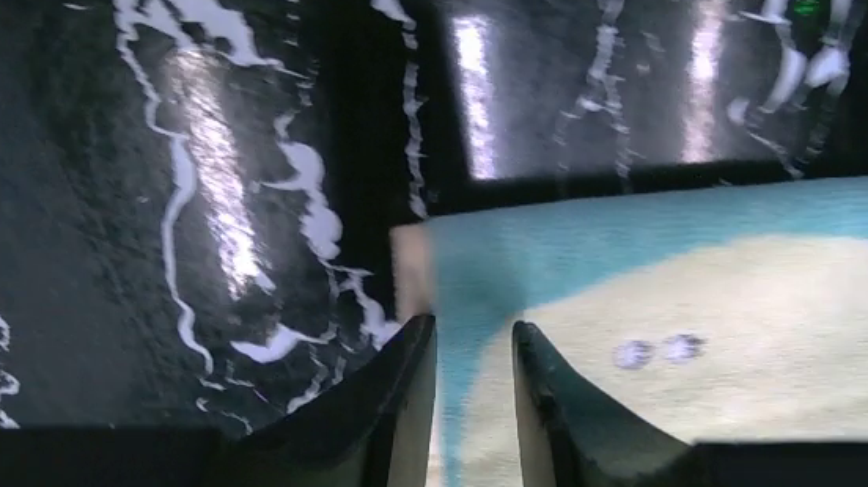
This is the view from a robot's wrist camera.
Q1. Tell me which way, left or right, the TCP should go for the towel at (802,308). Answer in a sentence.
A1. Aligning the TCP with the towel at (802,308) requires a shift to the right.

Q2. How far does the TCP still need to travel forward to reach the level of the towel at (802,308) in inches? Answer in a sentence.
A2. Along where the gripper points, the separation between its tips and the towel at (802,308) is 0.7 inches.

